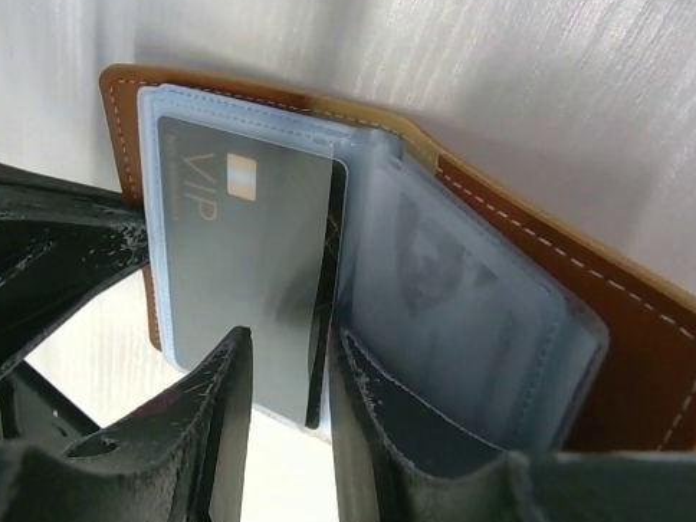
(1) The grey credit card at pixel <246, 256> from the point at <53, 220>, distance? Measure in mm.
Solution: Roughly 51 mm in a straight line.
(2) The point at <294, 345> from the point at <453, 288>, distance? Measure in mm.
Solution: Roughly 56 mm in a straight line.
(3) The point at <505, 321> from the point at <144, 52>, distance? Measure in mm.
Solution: Roughly 121 mm in a straight line.
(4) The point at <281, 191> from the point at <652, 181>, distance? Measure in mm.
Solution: Roughly 76 mm in a straight line.
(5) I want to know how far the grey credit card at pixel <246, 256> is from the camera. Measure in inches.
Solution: Roughly 5.8 in.
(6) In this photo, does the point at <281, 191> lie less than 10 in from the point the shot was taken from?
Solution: Yes.
